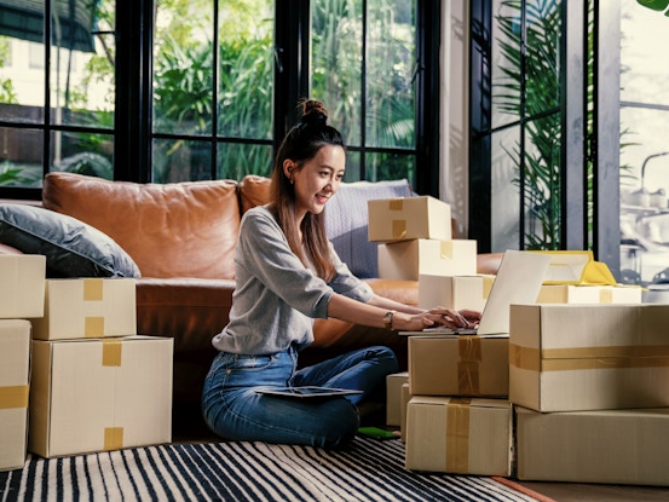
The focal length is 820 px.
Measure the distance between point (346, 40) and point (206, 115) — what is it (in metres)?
0.78

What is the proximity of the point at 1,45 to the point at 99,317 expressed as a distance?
6.16 feet

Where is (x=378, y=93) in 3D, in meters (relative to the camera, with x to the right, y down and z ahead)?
(0.21, -0.77, 4.02)

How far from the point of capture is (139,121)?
3674mm

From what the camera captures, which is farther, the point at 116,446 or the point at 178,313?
the point at 178,313

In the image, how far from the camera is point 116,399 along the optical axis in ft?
6.95

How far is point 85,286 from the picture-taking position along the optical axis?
2158 mm

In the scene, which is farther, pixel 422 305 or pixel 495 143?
pixel 495 143

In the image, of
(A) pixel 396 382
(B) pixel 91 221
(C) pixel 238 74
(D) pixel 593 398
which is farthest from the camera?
(C) pixel 238 74

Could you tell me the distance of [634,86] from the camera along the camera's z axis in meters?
3.74

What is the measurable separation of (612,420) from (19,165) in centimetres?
272

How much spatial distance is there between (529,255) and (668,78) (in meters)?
2.33

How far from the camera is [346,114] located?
13.0 ft

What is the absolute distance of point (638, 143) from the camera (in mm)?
3665

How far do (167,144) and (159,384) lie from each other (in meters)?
1.79

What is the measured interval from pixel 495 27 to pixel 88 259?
2.43 m

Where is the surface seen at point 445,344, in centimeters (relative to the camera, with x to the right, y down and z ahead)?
(27, 22, 195)

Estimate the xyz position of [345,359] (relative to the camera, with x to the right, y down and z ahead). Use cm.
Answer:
(3, 33, 250)

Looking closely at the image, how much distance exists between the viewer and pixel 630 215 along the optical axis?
3.69 metres

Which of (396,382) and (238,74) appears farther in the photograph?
(238,74)

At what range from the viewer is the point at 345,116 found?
156 inches

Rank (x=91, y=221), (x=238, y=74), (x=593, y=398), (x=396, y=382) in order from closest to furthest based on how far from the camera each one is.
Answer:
(x=593, y=398)
(x=396, y=382)
(x=91, y=221)
(x=238, y=74)

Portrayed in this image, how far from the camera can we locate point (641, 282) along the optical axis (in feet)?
12.1
